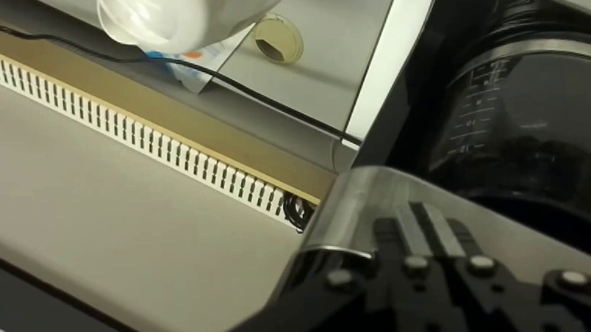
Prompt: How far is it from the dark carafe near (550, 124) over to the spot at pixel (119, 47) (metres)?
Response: Approximately 0.696 metres.

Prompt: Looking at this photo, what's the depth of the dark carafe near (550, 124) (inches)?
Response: 10.9 inches or so.

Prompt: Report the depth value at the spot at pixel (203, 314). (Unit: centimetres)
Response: Depth: 58.6 centimetres.

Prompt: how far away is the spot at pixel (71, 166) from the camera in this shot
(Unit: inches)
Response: I'd say 27.6 inches.

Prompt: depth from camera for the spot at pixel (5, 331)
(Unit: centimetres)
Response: Depth: 53.5 centimetres.

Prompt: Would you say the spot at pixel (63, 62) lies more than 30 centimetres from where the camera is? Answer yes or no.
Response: Yes

